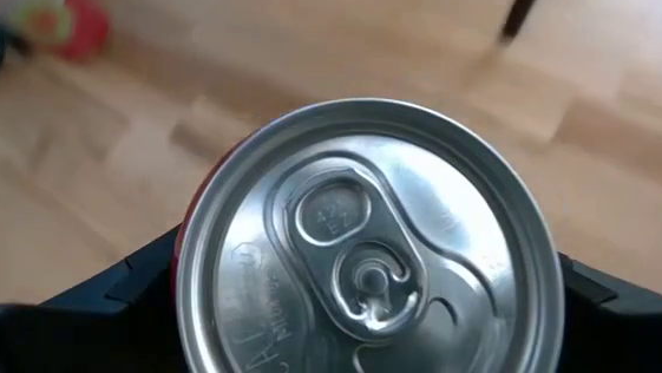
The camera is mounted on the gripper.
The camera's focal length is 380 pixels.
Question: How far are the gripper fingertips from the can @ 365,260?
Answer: About 4.6 centimeters.

